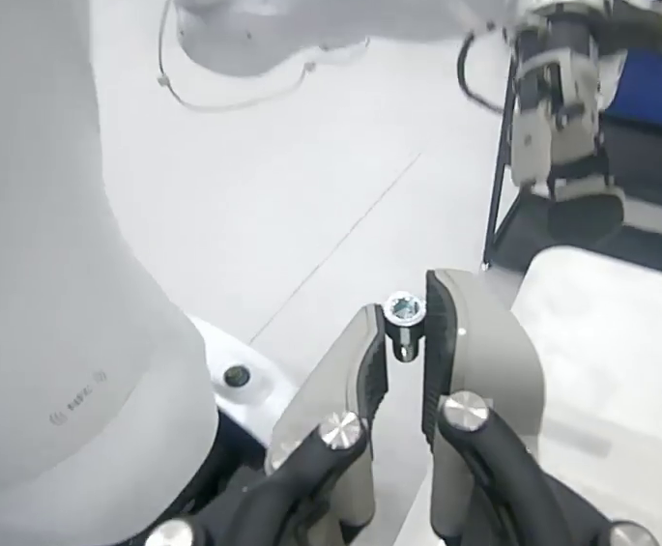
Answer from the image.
Operator: the depth at the point at x=207, y=21?
Options: 95 cm | 452 cm | 207 cm | 44 cm
Robot: 44 cm
Operator: Please report the distance between the lens and the point at x=132, y=10.
Options: 356 cm | 742 cm
Robot: 356 cm
Operator: Okay, the point at x=352, y=270 versus the point at x=254, y=423: which one's closer to the camera?
Options: the point at x=352, y=270 | the point at x=254, y=423
Robot: the point at x=254, y=423
Operator: how about the point at x=226, y=130, is it farther than 600 cm from the camera
Options: Yes | No
Robot: No
